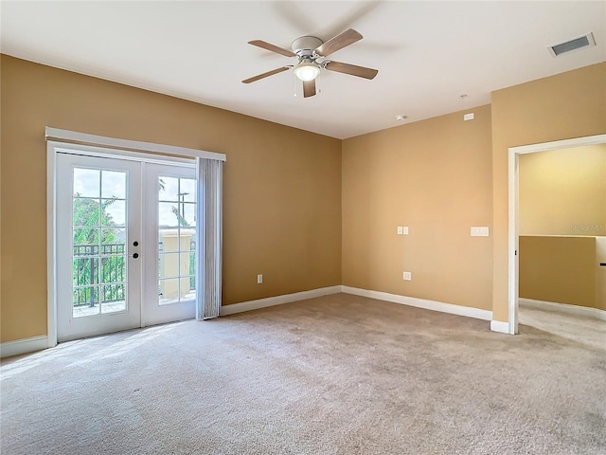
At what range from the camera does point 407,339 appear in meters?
3.67

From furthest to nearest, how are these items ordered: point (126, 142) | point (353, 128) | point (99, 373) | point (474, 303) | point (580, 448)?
point (353, 128), point (474, 303), point (126, 142), point (99, 373), point (580, 448)

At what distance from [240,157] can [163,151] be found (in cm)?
112

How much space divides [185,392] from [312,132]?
457 centimetres

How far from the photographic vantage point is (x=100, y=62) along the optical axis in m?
3.31

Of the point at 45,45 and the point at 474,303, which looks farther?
the point at 474,303

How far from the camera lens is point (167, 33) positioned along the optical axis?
2799mm

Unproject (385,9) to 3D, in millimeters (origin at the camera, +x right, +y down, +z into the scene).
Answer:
(616, -1622, 2463)

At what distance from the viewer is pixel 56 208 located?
11.5 feet

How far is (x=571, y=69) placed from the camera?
11.2ft

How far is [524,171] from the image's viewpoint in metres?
5.80

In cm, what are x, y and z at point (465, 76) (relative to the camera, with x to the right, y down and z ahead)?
(176, -164, 360)

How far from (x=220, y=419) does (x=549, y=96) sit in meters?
4.42

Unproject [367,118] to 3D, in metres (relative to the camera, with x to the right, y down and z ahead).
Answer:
(0.98, -1.66, 5.03)

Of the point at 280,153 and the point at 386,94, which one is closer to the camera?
the point at 386,94

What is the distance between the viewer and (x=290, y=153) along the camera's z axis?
5.52 metres

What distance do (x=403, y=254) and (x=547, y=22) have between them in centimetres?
350

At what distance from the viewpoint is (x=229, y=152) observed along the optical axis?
475 centimetres

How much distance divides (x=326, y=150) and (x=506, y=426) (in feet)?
16.0

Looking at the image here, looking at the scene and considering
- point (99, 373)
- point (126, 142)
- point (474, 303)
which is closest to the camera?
point (99, 373)

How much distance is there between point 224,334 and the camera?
3.85 m

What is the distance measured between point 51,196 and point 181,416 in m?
2.66

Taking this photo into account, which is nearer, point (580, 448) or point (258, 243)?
point (580, 448)
